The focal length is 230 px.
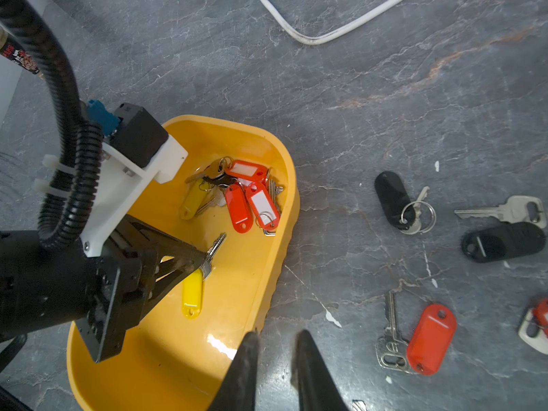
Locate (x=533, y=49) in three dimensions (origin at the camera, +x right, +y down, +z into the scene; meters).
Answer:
(0.216, -0.121, 0.187)

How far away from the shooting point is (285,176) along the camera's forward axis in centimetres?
23.1

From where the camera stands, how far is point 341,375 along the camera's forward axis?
18.8 centimetres

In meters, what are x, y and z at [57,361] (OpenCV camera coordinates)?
(-0.275, 0.185, 0.297)

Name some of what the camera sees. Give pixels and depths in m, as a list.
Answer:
- table [418,89]: 0.213 m

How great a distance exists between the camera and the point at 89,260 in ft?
0.48

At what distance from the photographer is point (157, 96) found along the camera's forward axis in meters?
0.34

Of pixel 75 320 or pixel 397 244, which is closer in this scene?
pixel 75 320

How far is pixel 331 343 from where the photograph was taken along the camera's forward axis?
195 millimetres

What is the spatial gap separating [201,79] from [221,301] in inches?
10.42

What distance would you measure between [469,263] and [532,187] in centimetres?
7.0

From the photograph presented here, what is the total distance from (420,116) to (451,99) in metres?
0.03

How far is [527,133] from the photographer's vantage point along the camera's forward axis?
7.00 inches

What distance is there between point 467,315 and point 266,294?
0.15m

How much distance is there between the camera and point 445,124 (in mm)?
199

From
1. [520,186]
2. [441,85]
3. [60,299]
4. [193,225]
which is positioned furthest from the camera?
[193,225]

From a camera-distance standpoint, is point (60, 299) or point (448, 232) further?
point (448, 232)

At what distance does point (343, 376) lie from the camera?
188 mm
